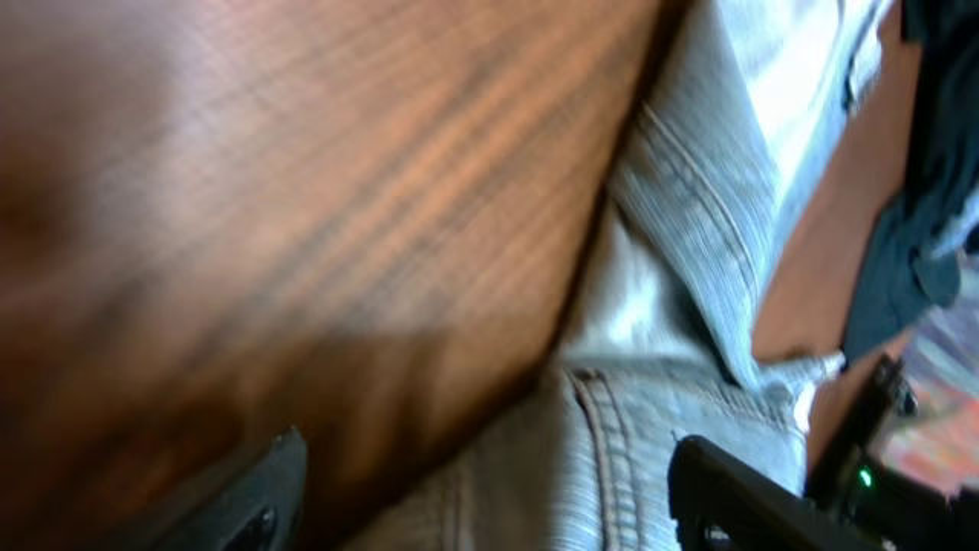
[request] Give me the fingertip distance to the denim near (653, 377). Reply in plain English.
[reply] The denim near (653, 377) is 9.3 centimetres away.
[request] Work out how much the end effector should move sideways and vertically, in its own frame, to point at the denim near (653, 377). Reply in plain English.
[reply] It's 5.6 centimetres right and 3.3 centimetres down.
